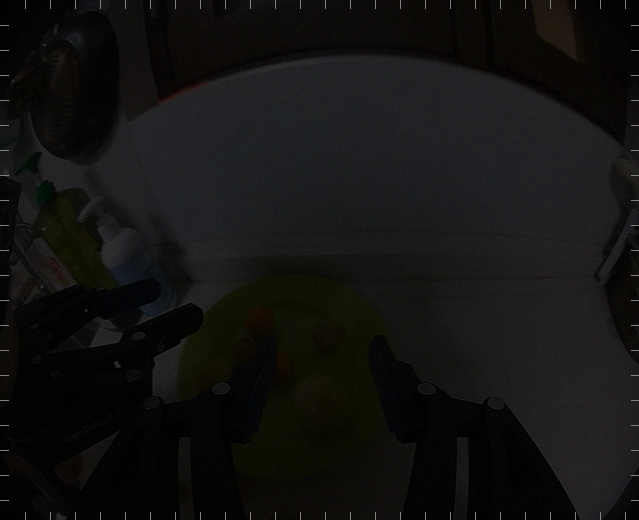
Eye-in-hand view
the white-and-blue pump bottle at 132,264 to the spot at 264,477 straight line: 25.7 cm.
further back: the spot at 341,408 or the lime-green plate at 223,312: The lime-green plate at 223,312.
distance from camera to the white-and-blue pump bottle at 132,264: 22.2 cm.
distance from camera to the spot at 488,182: 20.4 cm.
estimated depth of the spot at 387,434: 17.7 cm.
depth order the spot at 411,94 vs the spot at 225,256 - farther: The spot at 225,256.
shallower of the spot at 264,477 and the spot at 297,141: The spot at 264,477.
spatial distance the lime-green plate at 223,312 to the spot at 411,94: 29.5 cm.
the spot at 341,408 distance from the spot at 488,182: 25.6 cm.
